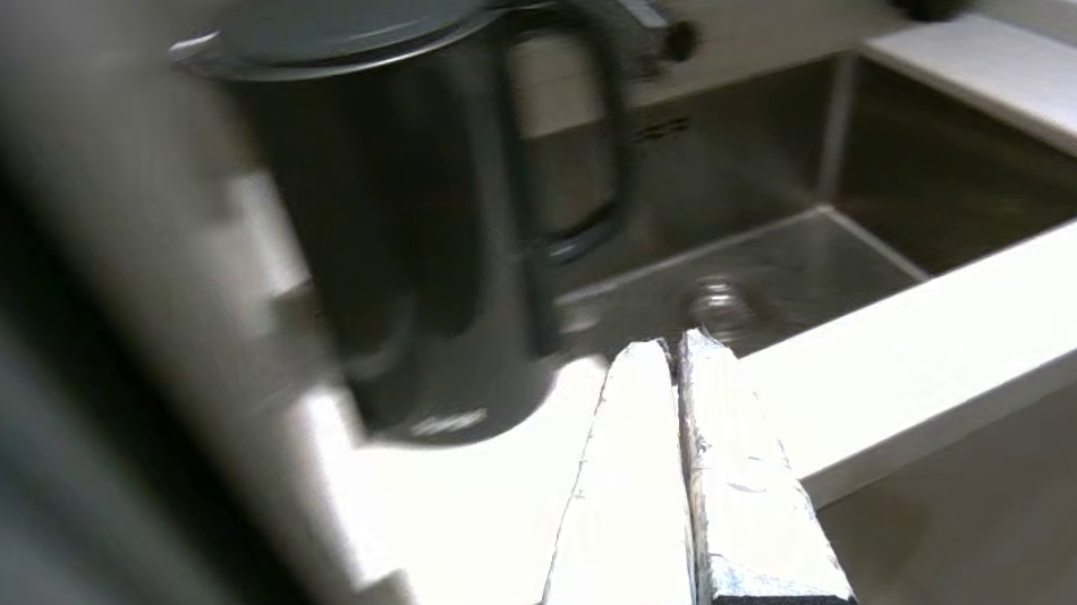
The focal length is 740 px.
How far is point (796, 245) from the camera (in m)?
0.942
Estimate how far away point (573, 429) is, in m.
0.445
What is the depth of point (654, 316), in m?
0.864
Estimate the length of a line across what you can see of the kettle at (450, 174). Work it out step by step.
Real size ≈ 18.0 cm
Edge pixels: (302, 252), (621, 86)
Size in pixels = √((621 - 302)² + (252 - 86)²) = 360 px
